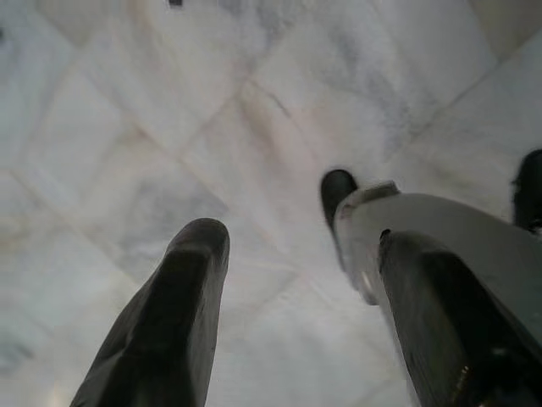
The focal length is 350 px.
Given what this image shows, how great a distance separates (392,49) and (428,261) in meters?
0.589

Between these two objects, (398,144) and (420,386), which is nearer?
(420,386)

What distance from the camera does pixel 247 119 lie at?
0.619m

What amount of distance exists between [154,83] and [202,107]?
100mm

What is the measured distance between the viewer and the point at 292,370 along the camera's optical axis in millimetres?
687

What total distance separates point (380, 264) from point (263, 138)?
1.755ft

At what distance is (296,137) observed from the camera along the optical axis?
614mm

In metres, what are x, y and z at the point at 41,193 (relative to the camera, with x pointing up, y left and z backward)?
(0.020, 0.469, -0.697)

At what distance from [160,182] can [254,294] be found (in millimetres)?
280

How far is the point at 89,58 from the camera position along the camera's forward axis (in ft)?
2.088

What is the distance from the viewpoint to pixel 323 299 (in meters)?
0.655

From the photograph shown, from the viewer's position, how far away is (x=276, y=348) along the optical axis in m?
0.683

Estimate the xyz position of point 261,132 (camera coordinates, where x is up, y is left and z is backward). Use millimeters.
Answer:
(127, 21, -621)

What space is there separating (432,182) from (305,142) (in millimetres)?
232

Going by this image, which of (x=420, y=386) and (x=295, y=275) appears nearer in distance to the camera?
(x=420, y=386)

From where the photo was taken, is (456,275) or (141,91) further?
(141,91)

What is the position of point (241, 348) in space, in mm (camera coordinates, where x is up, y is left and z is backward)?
(-290, 63, -693)

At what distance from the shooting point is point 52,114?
664 millimetres

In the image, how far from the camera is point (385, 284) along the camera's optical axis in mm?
103

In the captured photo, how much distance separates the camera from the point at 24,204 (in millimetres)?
708

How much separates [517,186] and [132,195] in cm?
69.4
